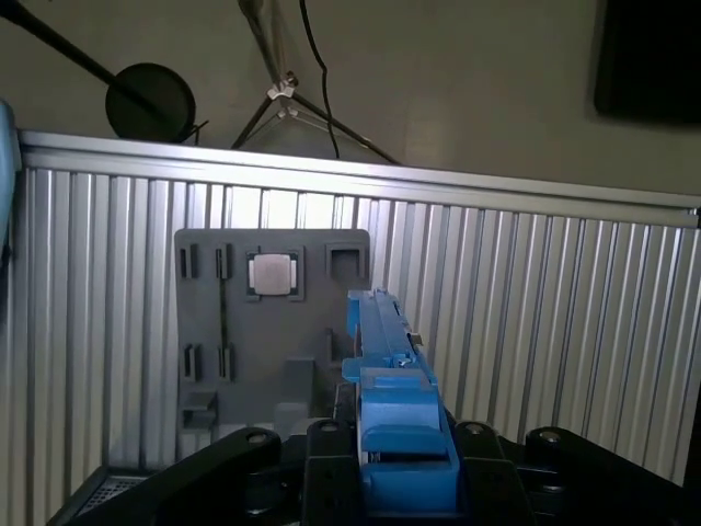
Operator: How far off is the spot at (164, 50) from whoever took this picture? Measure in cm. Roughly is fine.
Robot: 123 cm
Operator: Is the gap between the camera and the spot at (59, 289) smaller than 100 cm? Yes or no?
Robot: Yes
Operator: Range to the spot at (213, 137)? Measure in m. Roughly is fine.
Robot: 1.25 m
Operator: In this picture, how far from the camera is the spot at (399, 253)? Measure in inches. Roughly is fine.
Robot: 19 in
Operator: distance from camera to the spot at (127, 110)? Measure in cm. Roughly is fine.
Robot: 120 cm
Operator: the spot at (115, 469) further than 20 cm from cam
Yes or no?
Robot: Yes
